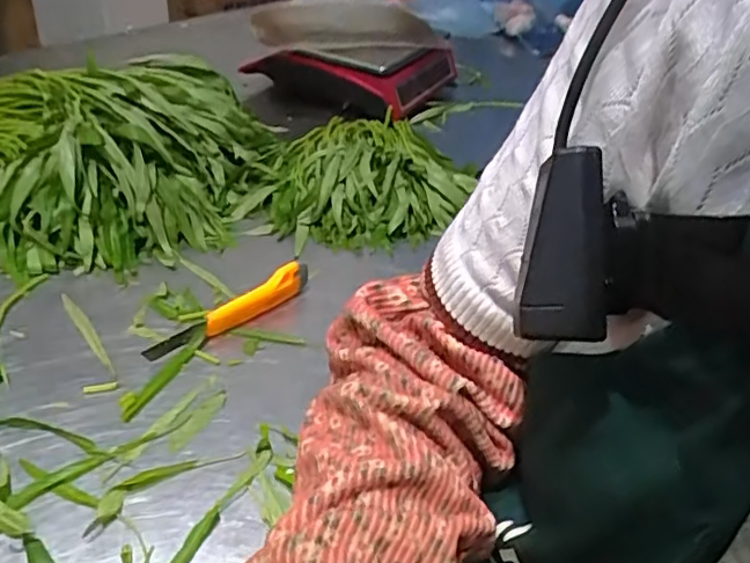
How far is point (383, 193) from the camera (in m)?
0.895
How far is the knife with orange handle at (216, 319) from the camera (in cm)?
68.2
